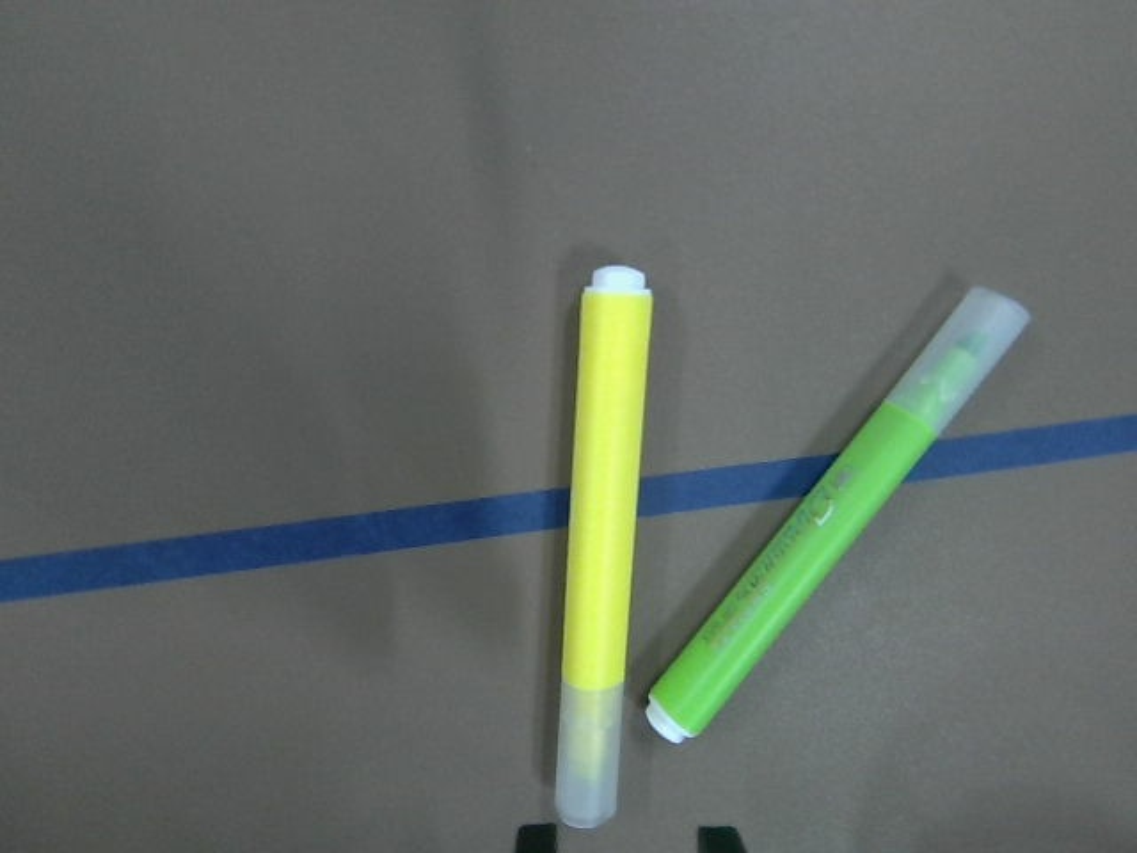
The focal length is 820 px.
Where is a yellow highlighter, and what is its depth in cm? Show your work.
Location: (617, 301)
Endpoints: (569, 545), (633, 549)
Size in the image = sqrt((633 - 569)^2 + (549 - 545)^2) = 64 px
Real size: about 1.5 cm
Depth = focal length * real size / size in the image = 820 * 1.5 / 64 = 19.2 cm
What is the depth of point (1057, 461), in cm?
21.6
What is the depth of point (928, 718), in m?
0.223
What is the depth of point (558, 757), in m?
0.206
